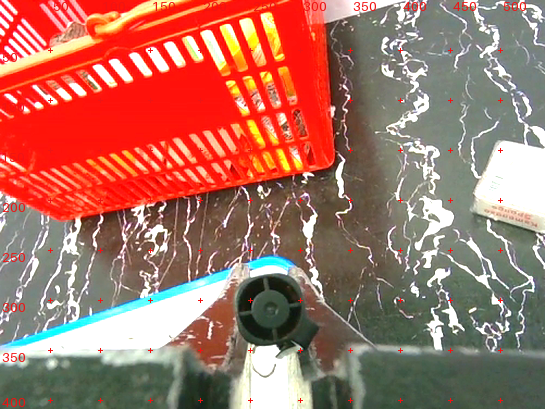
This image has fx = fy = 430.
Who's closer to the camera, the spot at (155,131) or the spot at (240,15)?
spot at (240,15)
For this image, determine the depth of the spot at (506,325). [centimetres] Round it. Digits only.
33
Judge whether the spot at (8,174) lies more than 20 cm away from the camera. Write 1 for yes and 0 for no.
1
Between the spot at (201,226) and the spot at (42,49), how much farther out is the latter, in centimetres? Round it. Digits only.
12
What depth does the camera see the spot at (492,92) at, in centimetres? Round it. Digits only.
46
